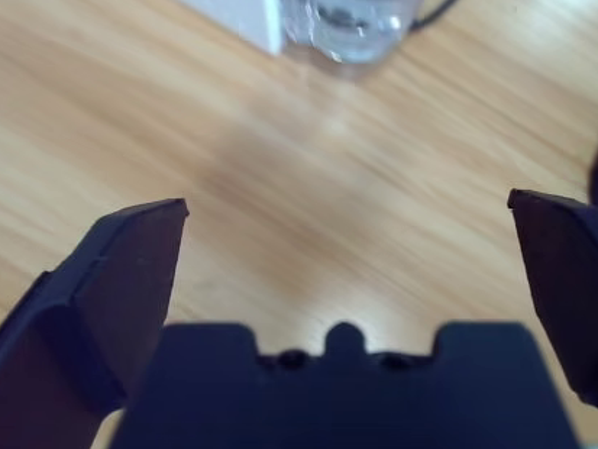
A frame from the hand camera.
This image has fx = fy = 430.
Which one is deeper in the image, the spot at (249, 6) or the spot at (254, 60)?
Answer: The spot at (254, 60)
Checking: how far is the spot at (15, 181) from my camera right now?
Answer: 28.2cm
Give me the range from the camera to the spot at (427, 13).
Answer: 29.5cm
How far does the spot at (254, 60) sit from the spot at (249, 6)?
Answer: 4.7cm
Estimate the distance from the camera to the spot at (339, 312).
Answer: 27.3cm
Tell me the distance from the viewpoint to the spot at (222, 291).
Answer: 27.4cm
